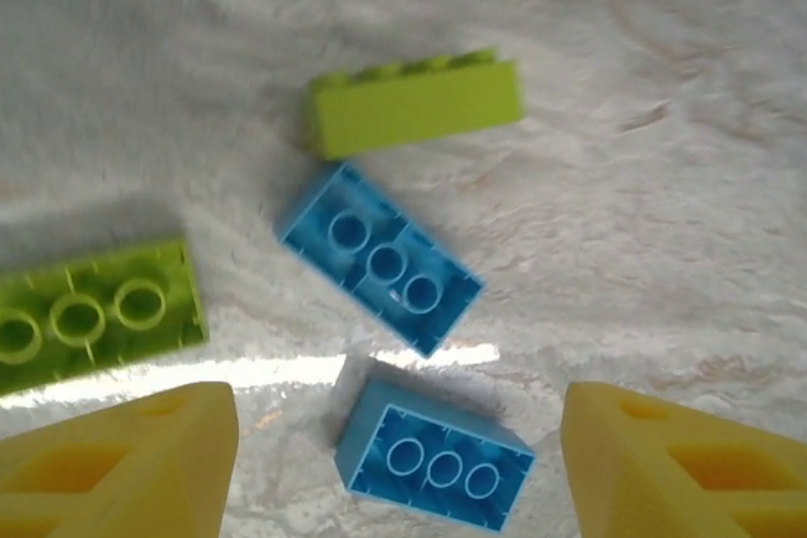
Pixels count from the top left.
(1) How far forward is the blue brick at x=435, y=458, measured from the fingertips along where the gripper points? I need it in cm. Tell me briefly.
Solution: Roughly 6.7 centimeters ahead of the tips.
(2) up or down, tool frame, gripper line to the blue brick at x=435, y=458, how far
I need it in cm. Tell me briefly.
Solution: 8.9 centimeters down in the tool frame.
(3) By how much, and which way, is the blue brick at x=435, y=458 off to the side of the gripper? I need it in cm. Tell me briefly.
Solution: About 1.3 centimeters right, I think.
